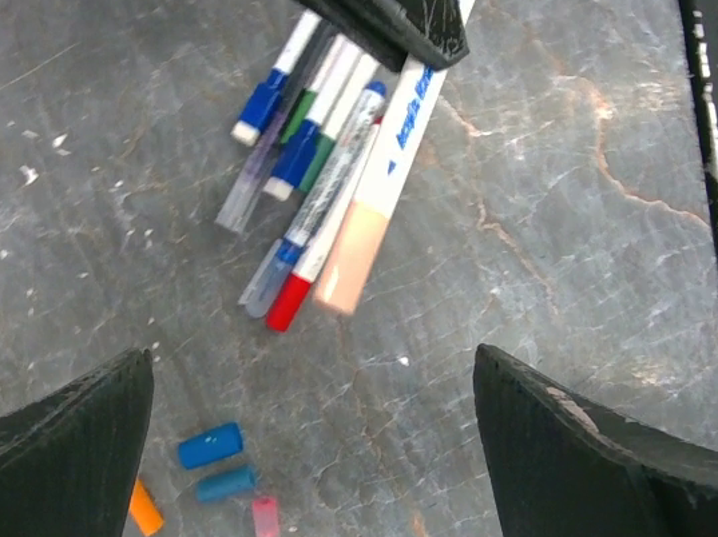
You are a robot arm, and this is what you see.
**Question:** With respect to the gripper, is the dark blue pen cap at pixel column 217, row 444 located on the left or on the right?
**Answer:** left

**Question:** Tell me whether the jaws would still fall short of the dark blue pen cap at pixel column 217, row 444 once pushed 110 millimeters along their axis. Answer yes or no.
**Answer:** no

